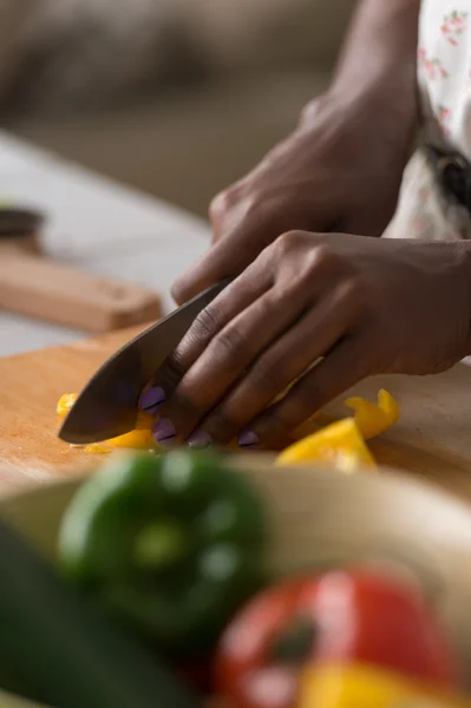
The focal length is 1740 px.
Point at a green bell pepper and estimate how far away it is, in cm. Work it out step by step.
Location: (168, 544)
Opposite edges: (78, 492), (250, 594)
Span in the image = sqrt((250 - 78)^2 + (594 - 492)^2) = 200 px
Real span: about 7.7 cm
Depth = focal length * real span / span in the image = 1740 * 7.7 / 200 = 67.0 cm
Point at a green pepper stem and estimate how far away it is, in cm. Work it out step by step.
Location: (159, 545)
Opposite edges: (135, 558), (184, 531)
Span in the image = sqrt((184 - 135)^2 + (558 - 531)^2) = 56 px
Real span: about 2.2 cm
Depth = focal length * real span / span in the image = 1740 * 2.2 / 56 = 68.4 cm
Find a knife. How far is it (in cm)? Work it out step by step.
Location: (130, 377)
Opposite edges: (71, 441), (226, 280)
Span in the image = sqrt((226 - 71)^2 + (441 - 280)^2) = 223 px
Real span: about 12.4 cm
Depth = focal length * real span / span in the image = 1740 * 12.4 / 223 = 96.8 cm
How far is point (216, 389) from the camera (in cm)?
94.0
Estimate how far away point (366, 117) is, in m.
1.17
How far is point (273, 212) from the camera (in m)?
1.08
